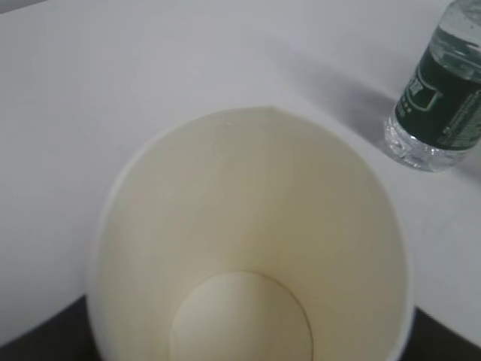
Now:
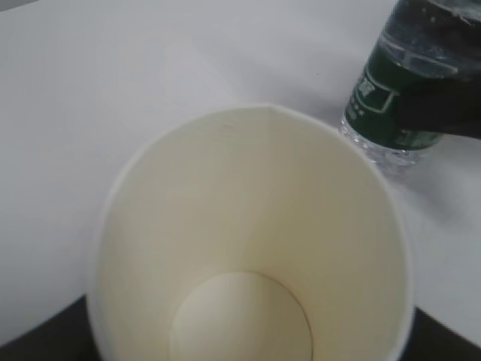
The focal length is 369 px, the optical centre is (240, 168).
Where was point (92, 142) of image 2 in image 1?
[96, 143]
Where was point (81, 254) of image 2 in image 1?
[85, 254]
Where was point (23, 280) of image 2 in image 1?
[27, 280]
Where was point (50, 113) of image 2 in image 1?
[55, 114]
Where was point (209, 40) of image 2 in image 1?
[212, 43]
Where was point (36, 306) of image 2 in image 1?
[40, 305]
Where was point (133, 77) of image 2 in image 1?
[137, 78]
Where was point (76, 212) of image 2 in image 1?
[80, 212]
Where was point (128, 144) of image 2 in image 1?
[131, 145]
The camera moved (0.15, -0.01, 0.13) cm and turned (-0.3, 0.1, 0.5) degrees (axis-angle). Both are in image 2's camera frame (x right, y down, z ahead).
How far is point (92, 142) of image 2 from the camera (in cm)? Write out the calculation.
In image 1: (96, 143)
Lens distortion: small
With the camera's turn undone = (96, 143) rotated by (0.3, -0.1, -0.5) degrees = (95, 142)
Disparity in x = 95 - 92 = 3 px, too small to triangulate
Depth ≈ 25.6 cm
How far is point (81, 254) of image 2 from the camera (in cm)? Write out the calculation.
In image 1: (85, 254)
Lens distortion: small
With the camera's turn undone = (85, 254) rotated by (0.3, -0.1, -0.5) degrees = (85, 253)
Disparity in x = 85 - 81 = 4 px, too small to triangulate
Depth ≈ 20.4 cm
